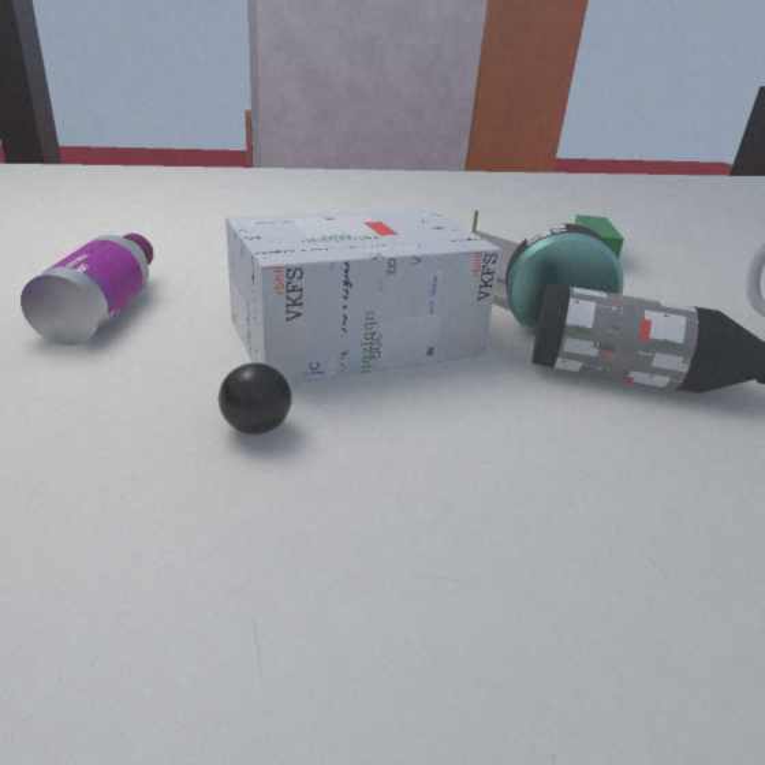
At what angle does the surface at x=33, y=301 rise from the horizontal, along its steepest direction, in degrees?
90
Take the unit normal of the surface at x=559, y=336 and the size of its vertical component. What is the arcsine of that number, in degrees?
10
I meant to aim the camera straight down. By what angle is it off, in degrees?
60
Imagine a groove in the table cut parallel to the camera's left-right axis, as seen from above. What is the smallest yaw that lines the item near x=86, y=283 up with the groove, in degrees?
88
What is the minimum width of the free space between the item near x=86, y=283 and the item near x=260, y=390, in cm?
12.5
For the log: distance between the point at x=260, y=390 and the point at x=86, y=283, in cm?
16.8
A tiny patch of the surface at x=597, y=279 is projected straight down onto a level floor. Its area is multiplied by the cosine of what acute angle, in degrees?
90
